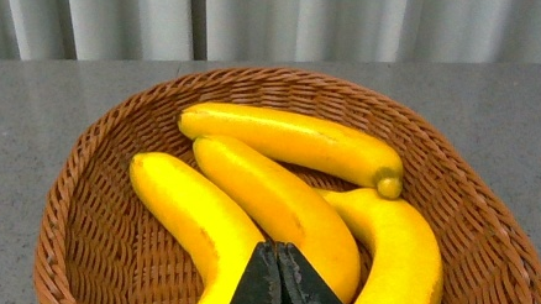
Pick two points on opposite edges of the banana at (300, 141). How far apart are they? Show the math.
Actual size: about 17.3 cm
Opposite edges: (189, 107), (401, 172)
Apparent size = sqrt((401 - 189)^2 + (172 - 107)^2) = 222 px
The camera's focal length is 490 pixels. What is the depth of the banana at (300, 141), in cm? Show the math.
Depth = focal length * actual size / apparent size = 490 * 17.3 / 222 = 38.2 cm
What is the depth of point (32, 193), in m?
0.39
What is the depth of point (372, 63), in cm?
63.6
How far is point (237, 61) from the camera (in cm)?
67.0
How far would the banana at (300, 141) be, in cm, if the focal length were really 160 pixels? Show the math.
Depth = focal length * actual size / apparent size = 160 * 17.3 / 222 = 12.5 cm
